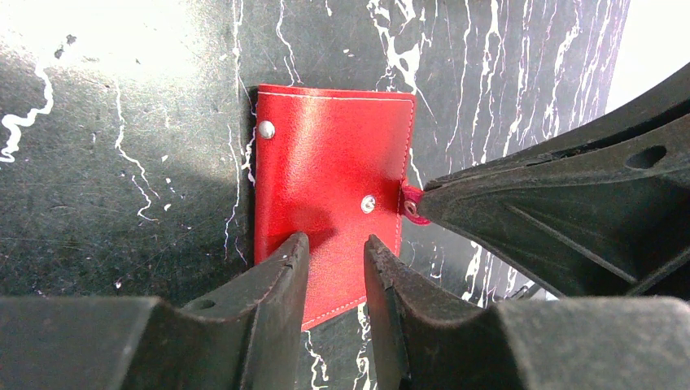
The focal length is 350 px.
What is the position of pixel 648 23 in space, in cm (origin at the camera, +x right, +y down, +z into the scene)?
(43.9, -24.7, 49.2)

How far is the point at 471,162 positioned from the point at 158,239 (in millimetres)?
220

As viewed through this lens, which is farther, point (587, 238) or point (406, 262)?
point (406, 262)

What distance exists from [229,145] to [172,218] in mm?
33

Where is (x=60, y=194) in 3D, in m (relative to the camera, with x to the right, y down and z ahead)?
(-0.079, -0.001, 0.099)

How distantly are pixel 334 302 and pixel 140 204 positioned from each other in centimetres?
10.0

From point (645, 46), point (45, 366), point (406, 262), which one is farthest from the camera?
point (645, 46)

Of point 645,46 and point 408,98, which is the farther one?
point 645,46

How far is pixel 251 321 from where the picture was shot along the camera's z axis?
0.208 ft

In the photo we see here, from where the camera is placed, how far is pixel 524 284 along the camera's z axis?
433mm

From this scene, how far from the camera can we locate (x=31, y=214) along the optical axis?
9.5cm

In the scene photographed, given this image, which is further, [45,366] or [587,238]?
[587,238]

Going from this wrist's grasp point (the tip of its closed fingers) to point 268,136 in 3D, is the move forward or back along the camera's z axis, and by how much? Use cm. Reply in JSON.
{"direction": "back", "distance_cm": 2.1}

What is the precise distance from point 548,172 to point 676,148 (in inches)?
1.28

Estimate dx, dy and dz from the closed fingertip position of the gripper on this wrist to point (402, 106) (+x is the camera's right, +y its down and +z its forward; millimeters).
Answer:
(32, -60, 13)

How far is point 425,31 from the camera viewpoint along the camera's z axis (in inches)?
7.61

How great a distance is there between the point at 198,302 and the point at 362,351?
0.552 ft

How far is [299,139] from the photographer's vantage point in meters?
0.13

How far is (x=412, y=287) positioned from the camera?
8.7 centimetres

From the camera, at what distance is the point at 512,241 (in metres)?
0.14

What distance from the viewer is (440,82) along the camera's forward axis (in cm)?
21.3

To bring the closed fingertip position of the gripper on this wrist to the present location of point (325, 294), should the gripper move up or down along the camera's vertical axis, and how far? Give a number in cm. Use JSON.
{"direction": "down", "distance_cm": 2.8}

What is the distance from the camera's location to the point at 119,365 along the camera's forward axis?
0.100 feet

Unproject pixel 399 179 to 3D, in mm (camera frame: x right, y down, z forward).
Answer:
(31, -10, 177)

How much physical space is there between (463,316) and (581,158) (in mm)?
82

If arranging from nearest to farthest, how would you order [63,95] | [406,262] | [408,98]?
[63,95] → [408,98] → [406,262]

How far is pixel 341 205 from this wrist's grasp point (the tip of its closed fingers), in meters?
0.02
